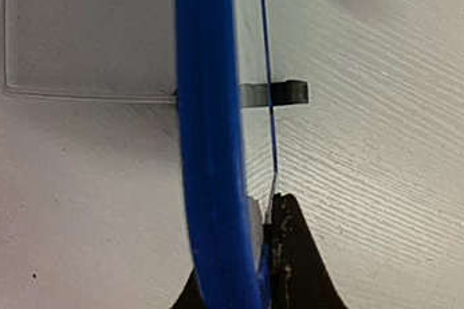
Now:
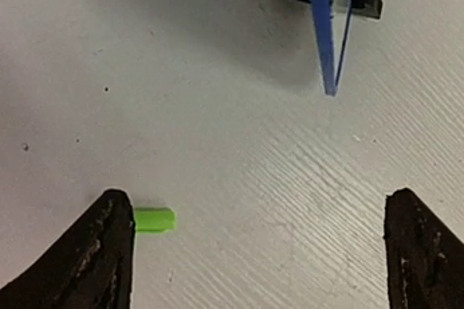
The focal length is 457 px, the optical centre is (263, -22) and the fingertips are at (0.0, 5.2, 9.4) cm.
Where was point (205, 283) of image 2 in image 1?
out of view
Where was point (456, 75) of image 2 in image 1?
[414, 124]
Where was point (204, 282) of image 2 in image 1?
out of view
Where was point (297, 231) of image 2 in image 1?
out of view
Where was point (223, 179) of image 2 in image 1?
out of view
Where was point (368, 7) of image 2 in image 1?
[291, 97]
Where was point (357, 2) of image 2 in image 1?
[278, 96]
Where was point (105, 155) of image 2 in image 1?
out of view
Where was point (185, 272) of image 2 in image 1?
out of view
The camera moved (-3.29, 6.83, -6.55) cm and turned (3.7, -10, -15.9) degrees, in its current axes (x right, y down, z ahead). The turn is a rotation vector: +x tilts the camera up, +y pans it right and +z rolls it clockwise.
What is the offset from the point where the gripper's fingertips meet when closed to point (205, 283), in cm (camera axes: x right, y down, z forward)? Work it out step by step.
Same point in image 1: out of view, so can't triangulate
Estimated depth ≈ 23.4 cm
Right of the camera ≈ -3.5 cm
Down from the camera ≈ 18.5 cm
From the fingertips = (right, down, depth) - fingertips = (-3.5, 18.5, 23.4) - (0.0, 5.2, 9.4) = (-3.5, 13.3, 14.0) cm
Between the fingers? no
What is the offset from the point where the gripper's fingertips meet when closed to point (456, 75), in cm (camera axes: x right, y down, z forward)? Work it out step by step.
Same point in image 1: (414, 124)
Lens distortion: noticeable, but triangulation still works here
With the camera's turn undone = (414, 124) rotated by (-3.7, 10, 15.9) degrees = (457, 220)
Shift in y = 220 - 75 = 145 px
Pixels from centre = 220 - (-22) = 242 px
Depth = (focal length × move down - pixels from centre × move ahead) / shift = (457 × 6.83 - 242 × (-6.55)) / 145 = (3121.31 - (-1585.1)) / 145 = 4706.41 / 145 = 32.5 cm
Right of the camera ≈ 14.9 cm
Down from the camera ≈ 7.5 cm
From the fingertips = (right, down, depth) - fingertips = (14.9, 7.5, 32.5) - (0.0, 5.2, 9.4) = (14.9, 2.3, 23.1) cm
Between the fingers? no
